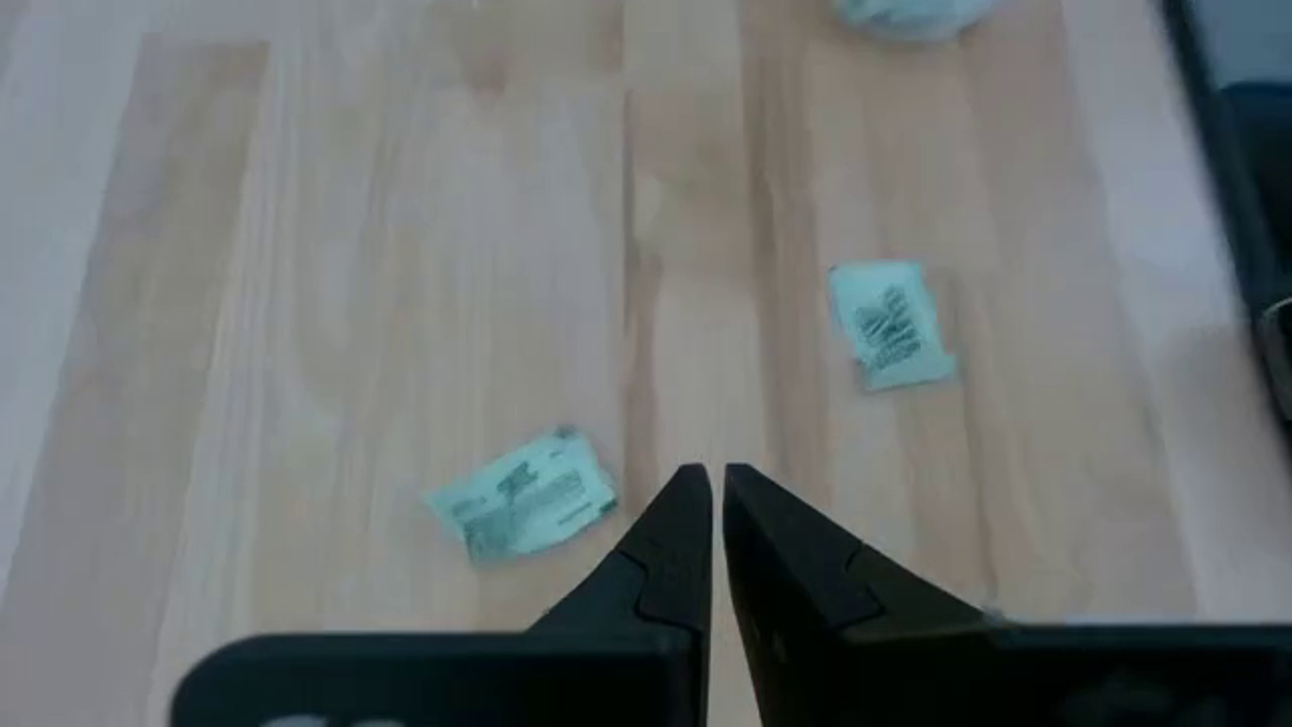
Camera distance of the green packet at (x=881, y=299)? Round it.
about 9 in

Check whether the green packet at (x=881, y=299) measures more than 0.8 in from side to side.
yes

